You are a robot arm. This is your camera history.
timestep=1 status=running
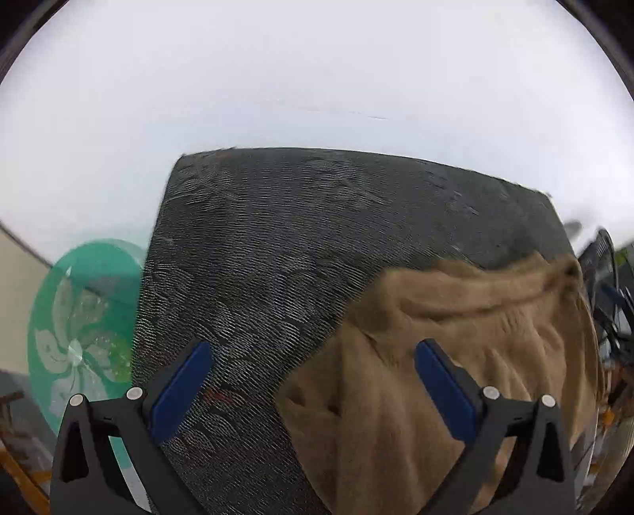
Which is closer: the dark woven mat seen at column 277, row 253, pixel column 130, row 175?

Going with the dark woven mat seen at column 277, row 253.

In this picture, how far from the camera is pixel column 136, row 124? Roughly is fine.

Somewhere near 194 millimeters.

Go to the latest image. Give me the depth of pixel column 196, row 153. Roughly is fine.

About 266 millimeters from the camera.

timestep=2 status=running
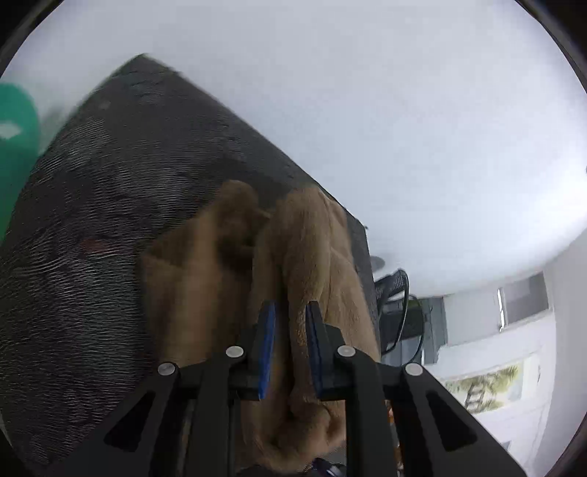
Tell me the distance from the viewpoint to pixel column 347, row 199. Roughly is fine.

Depth: 595 millimeters.

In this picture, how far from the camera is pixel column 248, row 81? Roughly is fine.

267 millimeters.

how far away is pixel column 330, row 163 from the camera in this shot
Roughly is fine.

It's roughly 458 millimeters from the lens.

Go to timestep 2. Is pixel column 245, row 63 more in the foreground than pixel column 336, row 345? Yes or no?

no

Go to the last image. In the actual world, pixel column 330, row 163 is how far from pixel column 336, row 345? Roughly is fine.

About 437 millimeters, straight-line.

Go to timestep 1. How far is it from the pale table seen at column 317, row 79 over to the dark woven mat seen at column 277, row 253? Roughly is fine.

189 millimeters or so.

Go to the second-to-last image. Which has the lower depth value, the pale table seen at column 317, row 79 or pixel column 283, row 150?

It looks like the pale table seen at column 317, row 79 is nearer.

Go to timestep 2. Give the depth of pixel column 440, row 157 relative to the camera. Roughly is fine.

Depth: 408 millimeters.

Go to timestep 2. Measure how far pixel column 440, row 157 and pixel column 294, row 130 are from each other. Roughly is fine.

Just about 344 millimeters.

